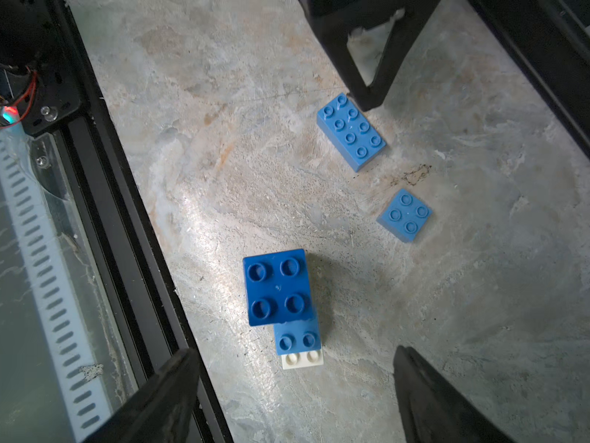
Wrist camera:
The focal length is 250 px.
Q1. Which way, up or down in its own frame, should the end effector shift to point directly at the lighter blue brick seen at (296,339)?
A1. Down.

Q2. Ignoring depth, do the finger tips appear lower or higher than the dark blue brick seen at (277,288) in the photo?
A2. Lower.

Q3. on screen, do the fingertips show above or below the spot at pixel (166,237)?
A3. Below.

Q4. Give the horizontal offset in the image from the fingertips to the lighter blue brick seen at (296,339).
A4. 0.3 centimetres to the right.

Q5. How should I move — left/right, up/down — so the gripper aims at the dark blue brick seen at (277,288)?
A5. 0.7 centimetres to the left, 0.2 centimetres up.

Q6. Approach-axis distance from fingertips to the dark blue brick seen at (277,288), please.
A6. About 3.5 centimetres.

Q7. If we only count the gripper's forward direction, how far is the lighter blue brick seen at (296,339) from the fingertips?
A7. About 5.9 centimetres.

